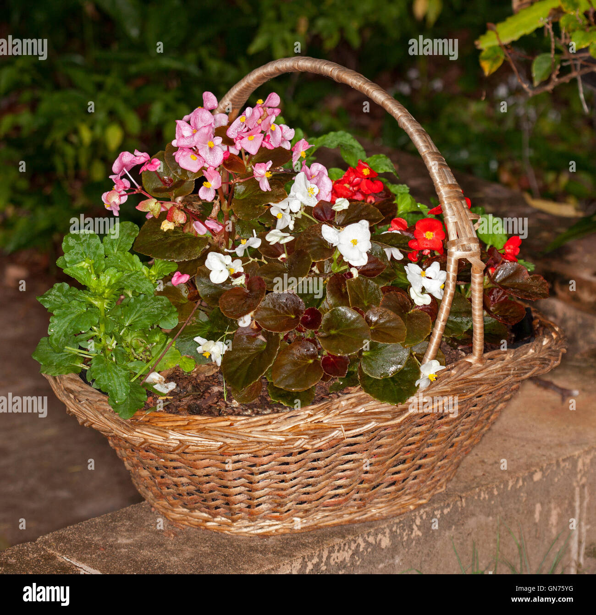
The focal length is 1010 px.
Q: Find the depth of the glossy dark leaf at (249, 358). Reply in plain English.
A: The image puts the glossy dark leaf at (249, 358) at a depth of 75.5 cm.
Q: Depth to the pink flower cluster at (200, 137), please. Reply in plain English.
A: From the lens, the pink flower cluster at (200, 137) is about 74.7 cm away.
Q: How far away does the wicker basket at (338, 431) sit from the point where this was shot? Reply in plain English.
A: The range from the camera to the wicker basket at (338, 431) is 73.5 cm.
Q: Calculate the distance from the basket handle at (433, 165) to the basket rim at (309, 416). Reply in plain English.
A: Straight-line distance, the basket handle at (433, 165) to the basket rim at (309, 416): 20.5 cm.
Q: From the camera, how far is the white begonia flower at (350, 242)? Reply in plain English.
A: Looking through the camera, the white begonia flower at (350, 242) is about 74.5 cm away.
